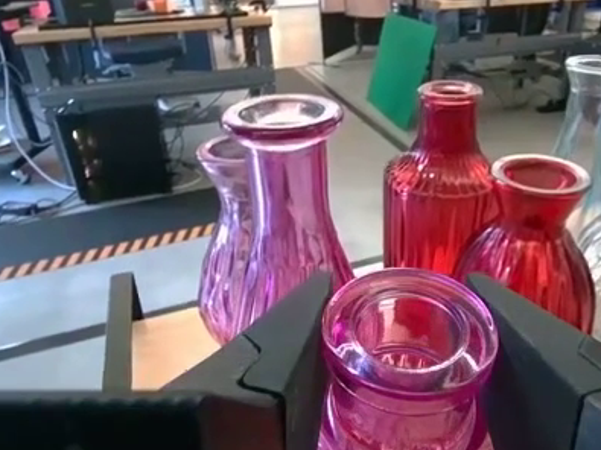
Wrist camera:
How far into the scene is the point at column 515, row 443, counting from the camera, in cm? ~8 centimetres.
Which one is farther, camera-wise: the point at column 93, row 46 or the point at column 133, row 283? The point at column 93, row 46.
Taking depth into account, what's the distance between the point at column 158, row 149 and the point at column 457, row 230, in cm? ~269 centimetres.
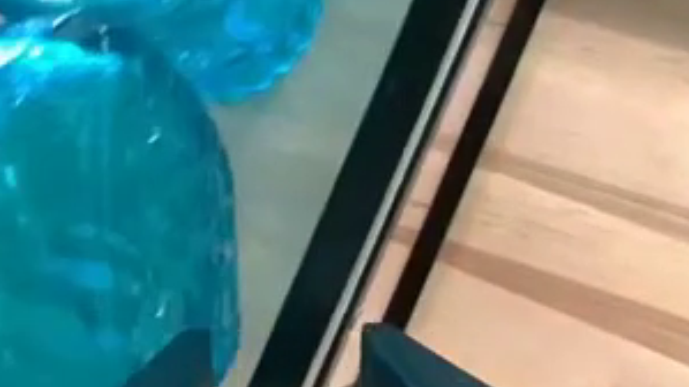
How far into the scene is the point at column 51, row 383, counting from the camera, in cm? ~12 centimetres.
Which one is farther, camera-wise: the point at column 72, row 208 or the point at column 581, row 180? The point at column 581, row 180.
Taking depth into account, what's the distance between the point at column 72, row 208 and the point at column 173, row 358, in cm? ~4 centimetres.
